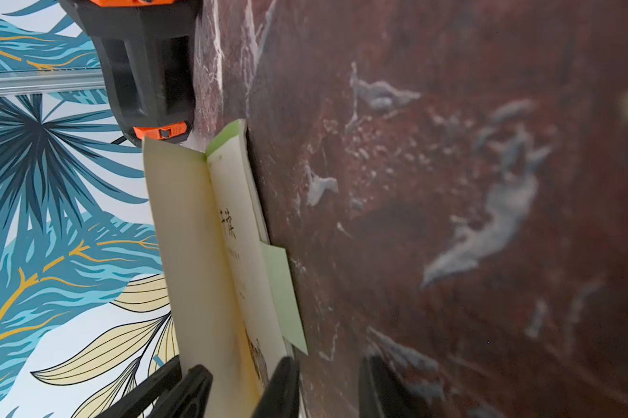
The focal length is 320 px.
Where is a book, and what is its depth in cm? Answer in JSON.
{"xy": [235, 314], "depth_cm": 20.6}
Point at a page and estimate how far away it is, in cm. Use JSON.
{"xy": [213, 344], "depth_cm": 18.6}
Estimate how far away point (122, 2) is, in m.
0.18
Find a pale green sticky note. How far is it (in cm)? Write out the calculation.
Pixel: (273, 253)
Edges: (272, 246), (295, 346)
Apparent size = sqrt((295 - 272)^2 + (346 - 246)^2) = 103 px
Actual size: about 5.1 cm
Depth = focal length * actual size / apparent size = 320 * 5.1 / 103 = 15.8 cm
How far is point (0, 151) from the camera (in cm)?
63.5
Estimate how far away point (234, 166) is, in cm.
17.8
